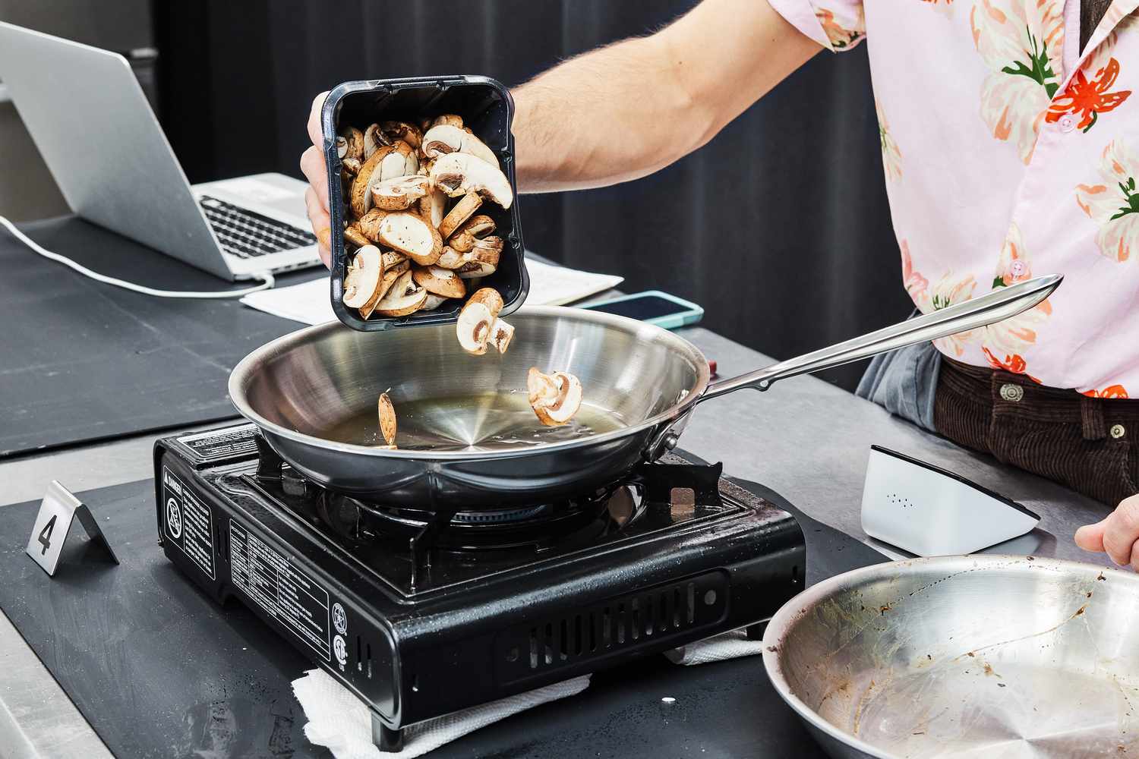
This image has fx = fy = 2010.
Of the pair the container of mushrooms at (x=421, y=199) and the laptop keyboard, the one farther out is the laptop keyboard.
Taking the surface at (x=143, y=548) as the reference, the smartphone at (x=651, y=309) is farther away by 0.5 m.
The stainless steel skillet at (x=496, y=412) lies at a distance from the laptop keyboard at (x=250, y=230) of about 0.9 m.
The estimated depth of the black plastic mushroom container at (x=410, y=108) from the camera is 1.3 m.
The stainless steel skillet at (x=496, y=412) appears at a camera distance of 1.3 m.
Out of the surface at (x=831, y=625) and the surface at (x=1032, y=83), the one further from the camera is the surface at (x=1032, y=83).
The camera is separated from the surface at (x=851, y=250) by 2.4 m.
